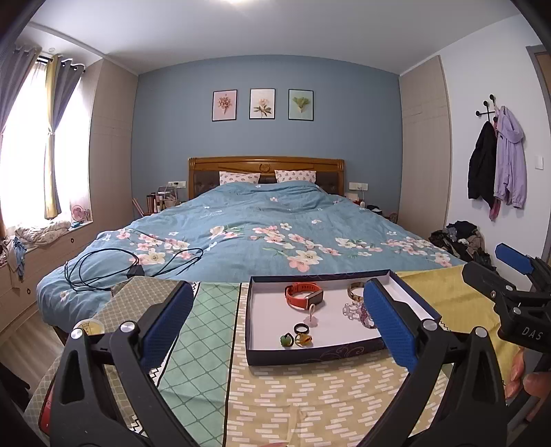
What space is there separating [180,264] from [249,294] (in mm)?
477

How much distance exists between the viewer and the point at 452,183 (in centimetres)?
152.9

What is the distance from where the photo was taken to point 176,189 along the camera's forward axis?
2436 millimetres

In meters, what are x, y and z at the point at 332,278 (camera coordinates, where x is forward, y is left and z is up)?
(0.406, -0.110, -0.114)

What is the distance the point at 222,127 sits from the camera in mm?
2287

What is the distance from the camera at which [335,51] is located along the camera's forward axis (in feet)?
6.101

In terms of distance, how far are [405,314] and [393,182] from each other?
2.880 meters

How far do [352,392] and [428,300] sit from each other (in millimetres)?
272

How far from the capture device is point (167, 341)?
0.238 ft

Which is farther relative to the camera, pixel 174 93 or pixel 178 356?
pixel 174 93

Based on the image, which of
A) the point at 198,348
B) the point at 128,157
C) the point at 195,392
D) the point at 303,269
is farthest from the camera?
the point at 128,157

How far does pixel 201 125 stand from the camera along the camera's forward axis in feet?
7.448

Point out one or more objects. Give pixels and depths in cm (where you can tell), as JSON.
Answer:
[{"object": "patterned cloth", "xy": [309, 395], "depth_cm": 17.5}, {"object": "small green ring", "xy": [286, 340]}, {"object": "bed", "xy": [258, 220], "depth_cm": 105.2}]

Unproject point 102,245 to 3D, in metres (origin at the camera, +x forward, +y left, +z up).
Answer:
(0.713, 0.798, -0.108)

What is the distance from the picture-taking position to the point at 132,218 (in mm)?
2459

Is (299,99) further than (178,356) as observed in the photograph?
Yes

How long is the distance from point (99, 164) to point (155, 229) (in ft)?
5.427

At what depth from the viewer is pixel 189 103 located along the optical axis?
2194 millimetres
